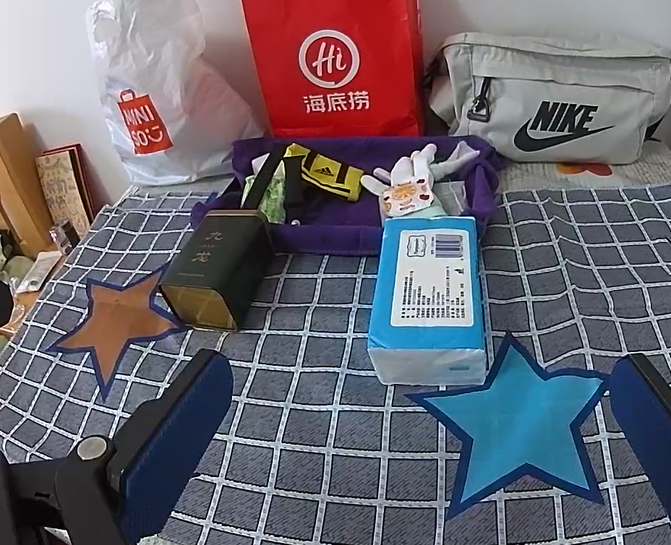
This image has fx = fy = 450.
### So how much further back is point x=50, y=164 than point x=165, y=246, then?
13.1 inches.

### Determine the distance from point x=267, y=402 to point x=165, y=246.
11.6 inches.

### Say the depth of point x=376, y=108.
23.2 inches.

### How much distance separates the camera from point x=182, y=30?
20.1 inches.

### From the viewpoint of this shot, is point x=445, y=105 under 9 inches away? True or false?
False.

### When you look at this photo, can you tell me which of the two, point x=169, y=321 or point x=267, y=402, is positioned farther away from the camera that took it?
Point x=169, y=321.

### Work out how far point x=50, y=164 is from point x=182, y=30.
24.9 inches.

